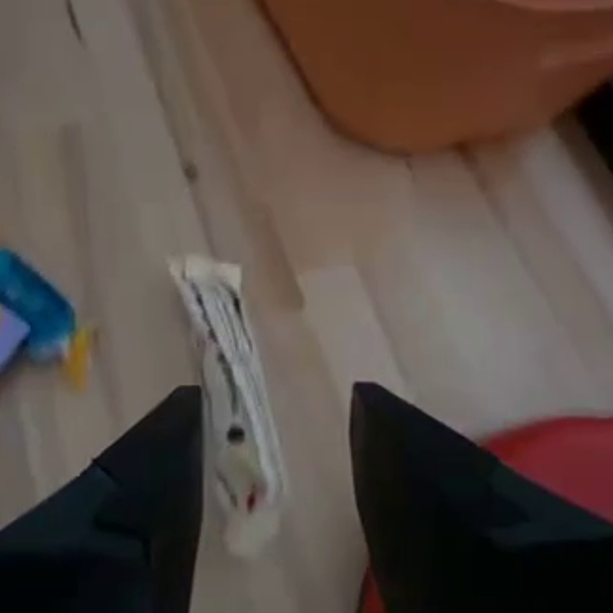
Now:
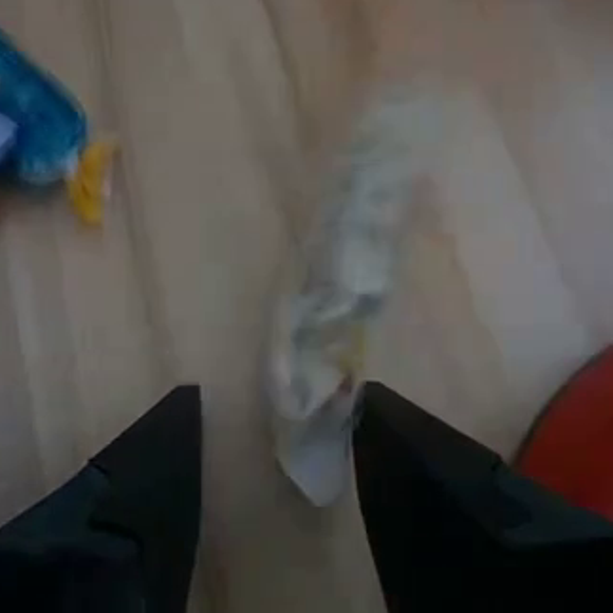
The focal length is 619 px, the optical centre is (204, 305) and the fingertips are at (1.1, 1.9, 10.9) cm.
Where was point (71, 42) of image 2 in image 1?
[62, 251]
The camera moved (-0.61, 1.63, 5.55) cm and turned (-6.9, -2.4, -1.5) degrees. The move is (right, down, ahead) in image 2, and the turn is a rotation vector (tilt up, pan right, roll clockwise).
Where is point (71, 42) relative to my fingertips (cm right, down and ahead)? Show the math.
In image 1: (62, 251)
Lens distortion: small
With the camera's turn undone = (62, 251) rotated by (6.9, 2.4, 1.5) degrees = (89, 172)
Parallax in y = 172 - 42 = 130 px
Pixels from centre = 172 - 305 = -133 px
Depth = (focal length * move down - pixels from centre * move ahead) / parallax = (619 * 1.63 - (-133) * 5.55) / 130 = (1008.97 - (-738.15)) / 130 = 1747.12 / 130 = 13.4 cm
Right of the camera = (x - centre x) * depth / focal length = (71 - 204) * 13.4 / 619 = -2.9 cm
Down from the camera = (y - centre y) * depth / focal length = (42 - 305) * 13.4 / 619 = -5.7 cm
From the fingertips = (right, down, depth) - fingertips = (-2.9, -5.7, 13.4) - (1.1, 1.9, 10.9) = (-4.0, -7.6, 2.5) cm
Would the fingertips close on that exact spot? no
